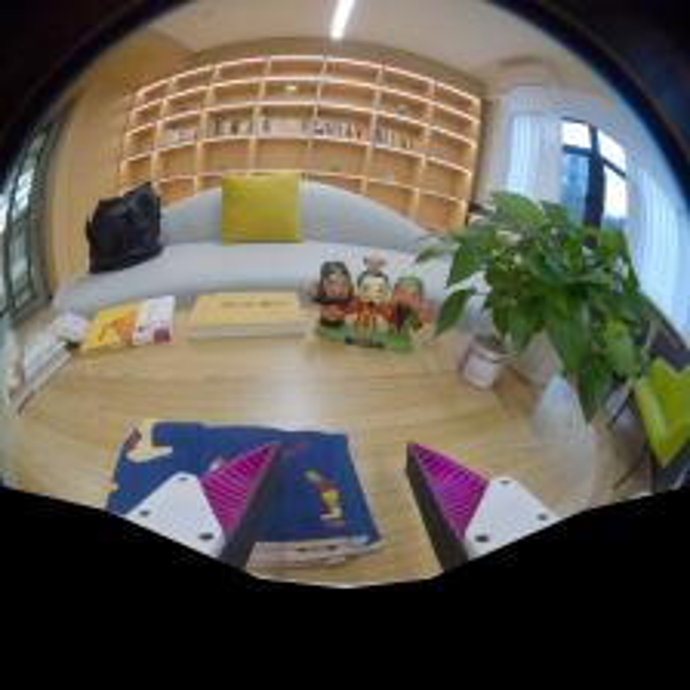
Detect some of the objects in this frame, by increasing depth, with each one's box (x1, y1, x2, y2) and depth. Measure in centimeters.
- yellow book: [80, 296, 176, 354], 37.3 cm
- tin can: [459, 330, 508, 388], 38.4 cm
- colorful cartoon figurine: [345, 256, 391, 333], 42.7 cm
- colorful cartoon figurine: [305, 262, 354, 330], 42.7 cm
- yellow book: [188, 293, 305, 339], 42.8 cm
- colorful cartoon figurine: [388, 274, 431, 336], 43.6 cm
- yellow pillow: [219, 172, 305, 243], 111.1 cm
- light gray sofa: [52, 182, 490, 330], 131.9 cm

